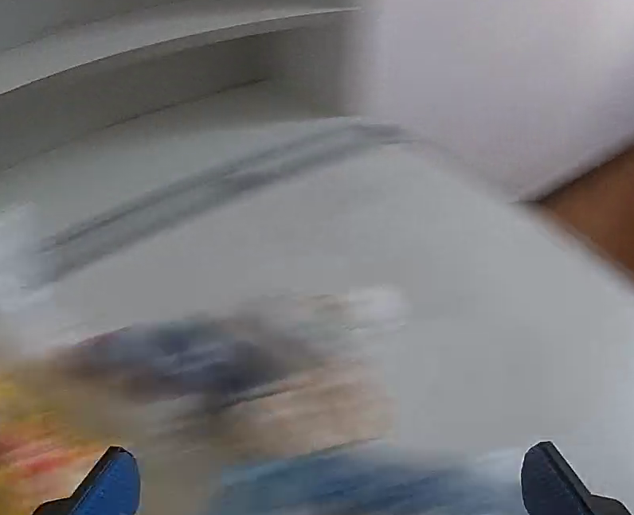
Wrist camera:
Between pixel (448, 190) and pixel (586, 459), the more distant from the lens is pixel (448, 190).
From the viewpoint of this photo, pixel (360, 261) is 35.9 centimeters away.
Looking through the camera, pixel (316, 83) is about 52.1 centimeters away.
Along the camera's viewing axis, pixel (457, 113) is 97.9 centimeters out.
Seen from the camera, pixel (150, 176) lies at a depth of 43.4 centimeters.
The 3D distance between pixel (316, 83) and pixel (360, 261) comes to 25.6 centimeters.
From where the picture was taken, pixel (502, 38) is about 91.9 centimeters away.
